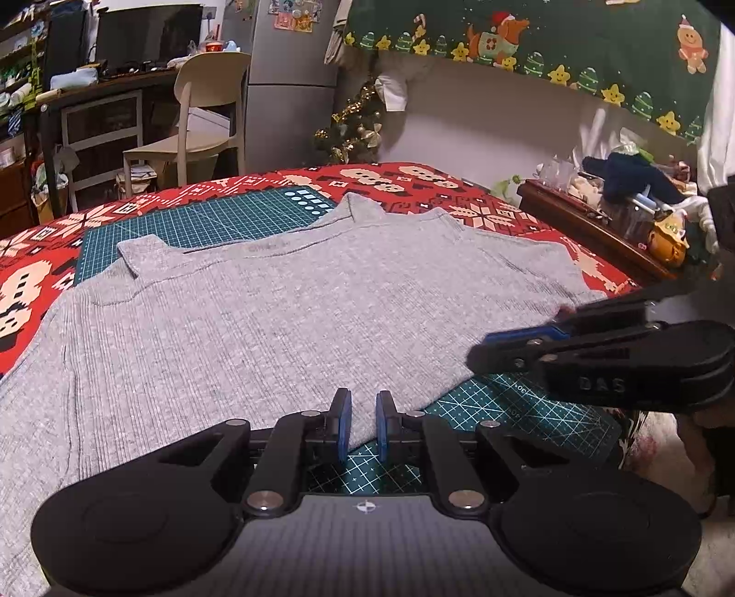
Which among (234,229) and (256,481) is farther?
(234,229)

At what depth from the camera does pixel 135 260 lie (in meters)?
0.223

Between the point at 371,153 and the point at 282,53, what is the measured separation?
68.7cm

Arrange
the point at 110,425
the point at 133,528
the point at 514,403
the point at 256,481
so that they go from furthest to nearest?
1. the point at 514,403
2. the point at 110,425
3. the point at 256,481
4. the point at 133,528

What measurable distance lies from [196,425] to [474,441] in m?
0.124

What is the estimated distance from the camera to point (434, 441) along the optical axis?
0.087m

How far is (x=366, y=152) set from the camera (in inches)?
60.08

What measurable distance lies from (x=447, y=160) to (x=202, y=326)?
1.387 meters

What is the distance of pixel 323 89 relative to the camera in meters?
1.467

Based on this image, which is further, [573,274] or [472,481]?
[573,274]

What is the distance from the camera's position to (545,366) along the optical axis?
12.8cm

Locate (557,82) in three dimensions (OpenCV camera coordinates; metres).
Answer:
(0.576, -0.719, 0.724)

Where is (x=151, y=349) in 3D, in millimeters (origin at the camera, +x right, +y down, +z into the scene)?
(-125, 17, 170)

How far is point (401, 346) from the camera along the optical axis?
0.209 meters

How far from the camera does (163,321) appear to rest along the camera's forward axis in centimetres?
18.7

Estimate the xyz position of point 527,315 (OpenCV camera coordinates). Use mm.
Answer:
(131, -4, 257)

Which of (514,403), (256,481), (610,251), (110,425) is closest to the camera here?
(256,481)

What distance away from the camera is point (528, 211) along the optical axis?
2.598ft

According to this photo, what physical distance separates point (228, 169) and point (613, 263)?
5.277 feet

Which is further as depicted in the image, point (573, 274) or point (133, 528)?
point (573, 274)

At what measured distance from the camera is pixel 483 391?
0.195m

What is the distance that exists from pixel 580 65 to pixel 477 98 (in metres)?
0.478

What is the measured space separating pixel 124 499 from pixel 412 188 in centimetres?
52.7
